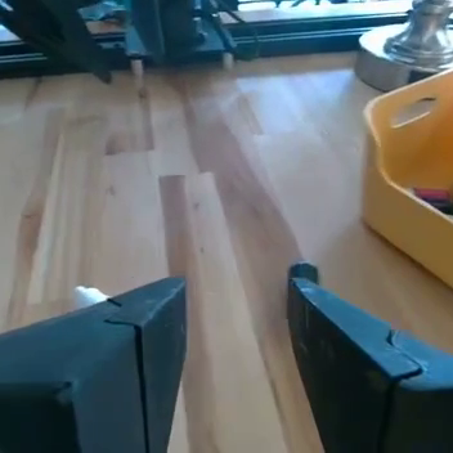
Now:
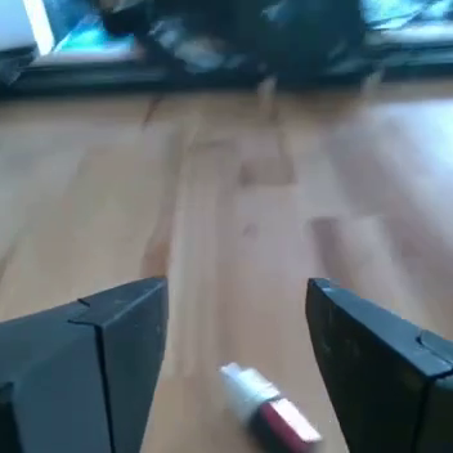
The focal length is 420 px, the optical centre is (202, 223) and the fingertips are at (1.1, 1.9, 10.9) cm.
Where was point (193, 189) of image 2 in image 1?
[65, 161]
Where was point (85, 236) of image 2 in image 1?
out of view
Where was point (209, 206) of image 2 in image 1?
[78, 174]
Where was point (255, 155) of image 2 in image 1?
[122, 127]
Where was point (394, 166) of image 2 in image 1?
[237, 129]
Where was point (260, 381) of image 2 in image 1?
[102, 297]
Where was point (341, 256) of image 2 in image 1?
[181, 204]
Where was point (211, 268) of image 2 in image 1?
[77, 224]
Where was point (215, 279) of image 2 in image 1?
[80, 233]
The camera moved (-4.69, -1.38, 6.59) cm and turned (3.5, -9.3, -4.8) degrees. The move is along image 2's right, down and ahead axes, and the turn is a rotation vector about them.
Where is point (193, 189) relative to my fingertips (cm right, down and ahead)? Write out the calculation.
In image 1: (65, 161)
Lens distortion: small
Without the rotation = (65, 161) rotated by (-3.5, 9.3, 4.8) degrees = (142, 181)
Disparity in x = 142 - 193 = -51 px
Pixels from centre = 142 - 202 = -60 px
Depth = (focal length · move right - pixels from centre · move ahead) / disparity = (420 · (-4.69) - (-60) · 6.59) / (-51) = (-1969.8 - (-395.4)) / (-51) = -1574.4 / (-51) = 30.9 cm
Right of the camera = (x - centre x) · depth / focal length = (193 - 202) · 30.9 / 420 = -0.7 cm
Down from the camera = (y - centre y) · depth / focal length = (189 - 223) · 30.9 / 420 = -2.5 cm
Offset = (right, down, depth) - fingertips = (-0.7, -2.5, 30.9) - (1.1, 1.9, 10.9) = (-1.8, -4.4, 20.0) cm
Would closing now pinch that exact spot? no
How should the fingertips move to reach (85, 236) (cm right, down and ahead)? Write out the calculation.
In image 1: out of view, so can't triangulate
Depth ≈ 28.1 cm
Right of the camera = (x - centre x) · depth / focal length = (85 - 202) · 28.1 / 420 = -7.8 cm
Down from the camera = (y - centre y) · depth / focal length = (236 - 223) · 28.1 / 420 = 0.9 cm
Offset = (right, down, depth) - fingertips = (-7.8, 0.9, 28.1) - (1.1, 1.9, 10.9) = (-8.9, -1.0, 17.2) cm
Would closing now pinch that exact spot? no
